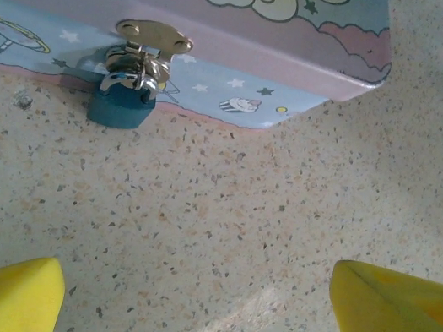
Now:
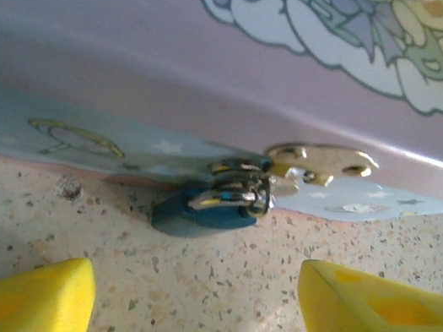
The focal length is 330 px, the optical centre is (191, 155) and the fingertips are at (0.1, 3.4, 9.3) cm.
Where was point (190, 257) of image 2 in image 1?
[111, 164]
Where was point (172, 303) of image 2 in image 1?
[92, 193]
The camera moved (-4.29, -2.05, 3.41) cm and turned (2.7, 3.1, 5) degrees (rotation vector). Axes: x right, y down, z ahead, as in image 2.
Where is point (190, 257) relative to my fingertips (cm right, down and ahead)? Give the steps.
In image 1: (111, 164)
Lens distortion: small
Corrected for the turn = (111, 164) rotated by (-2.7, -3.1, -5) degrees = (93, 188)
Shift in x = 93 - 190 = -97 px
Pixels from centre = 93 - 191 = -98 px
Depth = (focal length * move right - pixels from centre * move ahead) / shift = (330 * (-4.29) - (-98) * 3.41) / (-97) = (-1415.7 - (-334.18)) / (-97) = -1081.52 / (-97) = 11.1 cm
Right of the camera = (x - centre x) * depth / focal length = (190 - 191) * 11.1 / 330 = 0.0 cm
Down from the camera = (y - centre y) * depth / focal length = (257 - 155) * 11.1 / 330 = 3.4 cm
Offset = (right, down, depth) - fingertips = (0.0, 3.4, 11.1) - (0.1, 3.4, 9.3) = (-0.1, 0.0, 1.8) cm
Is that point where the fingertips would close? no
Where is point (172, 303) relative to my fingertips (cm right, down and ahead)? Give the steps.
In image 1: (92, 193)
Lens distortion: small
Corrected for the turn = (92, 193) rotated by (-2.7, -3.1, -5) degrees = (76, 219)
Shift in x = 76 - 172 = -96 px
Pixels from centre = 76 - 191 = -115 px
Depth = (focal length * move right - pixels from centre * move ahead) / shift = (330 * (-4.29) - (-115) * 3.41) / (-96) = (-1415.7 - (-392.15)) / (-96) = -1023.55 / (-96) = 10.7 cm
Right of the camera = (x - centre x) * depth / focal length = (172 - 191) * 10.7 / 330 = -0.6 cm
Down from the camera = (y - centre y) * depth / focal length = (303 - 155) * 10.7 / 330 = 4.8 cm
Offset = (right, down, depth) - fingertips = (-0.6, 4.8, 10.7) - (0.1, 3.4, 9.3) = (-0.7, 1.4, 1.4) cm
Is that point where the fingertips would close? no
